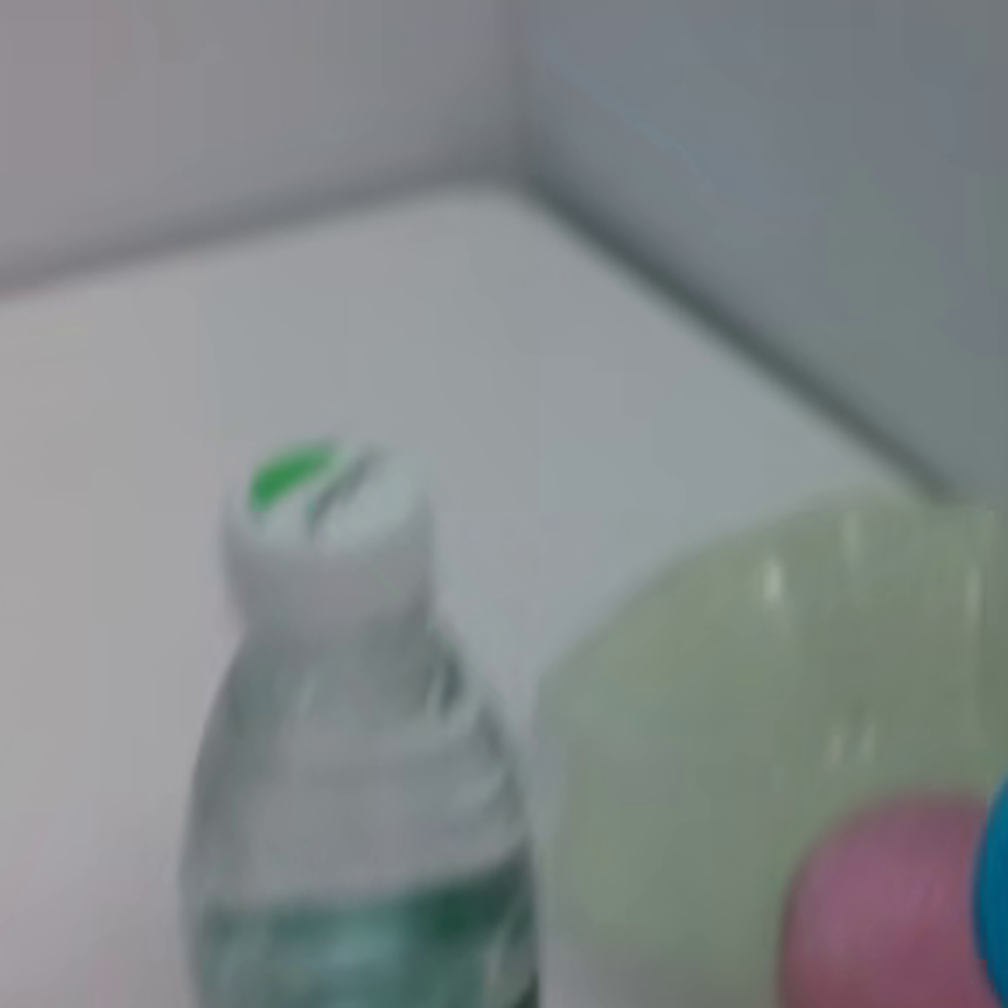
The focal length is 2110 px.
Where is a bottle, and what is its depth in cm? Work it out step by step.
Pixel: (355, 876)
Opposite edges: (182, 883), (531, 863)
Size in the image = √((531 − 182)² + (883 − 863)²) = 350 px
Real size ≈ 5.7 cm
Depth = focal length × real size / size in the image = 2110 × 5.7 / 350 = 34.4 cm
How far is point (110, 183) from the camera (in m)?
0.803
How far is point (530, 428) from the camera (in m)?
0.708
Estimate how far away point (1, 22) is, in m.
0.752
